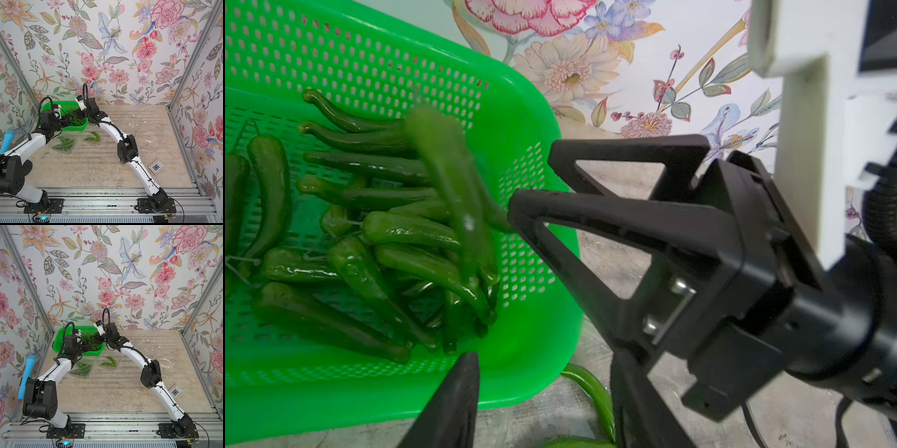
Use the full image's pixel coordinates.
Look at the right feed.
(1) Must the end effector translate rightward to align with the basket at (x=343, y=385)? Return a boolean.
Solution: False
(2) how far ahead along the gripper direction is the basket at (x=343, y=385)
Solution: 0.032 m
